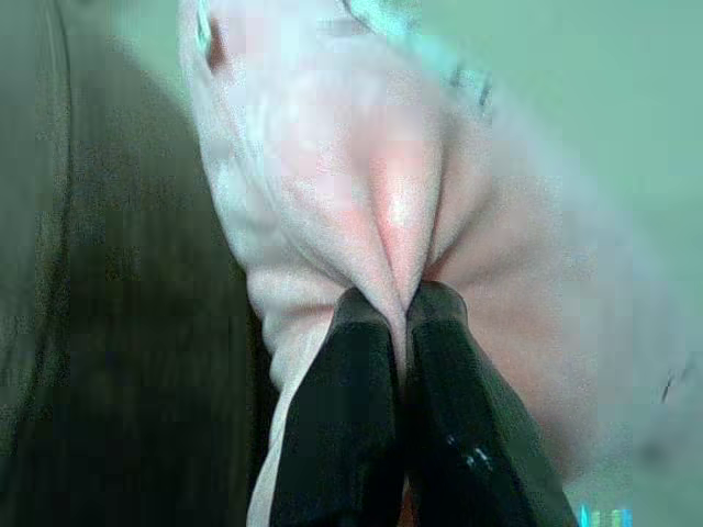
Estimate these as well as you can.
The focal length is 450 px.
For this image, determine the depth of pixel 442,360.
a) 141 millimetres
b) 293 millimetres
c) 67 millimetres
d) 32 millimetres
c
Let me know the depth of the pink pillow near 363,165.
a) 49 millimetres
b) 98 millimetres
b
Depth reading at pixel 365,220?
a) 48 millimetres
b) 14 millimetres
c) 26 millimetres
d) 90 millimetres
d
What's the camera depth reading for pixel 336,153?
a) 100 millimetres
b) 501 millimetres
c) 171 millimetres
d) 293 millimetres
a
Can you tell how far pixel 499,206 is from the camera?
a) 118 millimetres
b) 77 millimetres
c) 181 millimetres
a
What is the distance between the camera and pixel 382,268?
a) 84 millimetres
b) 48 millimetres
a
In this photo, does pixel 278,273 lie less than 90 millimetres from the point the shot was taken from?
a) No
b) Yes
a
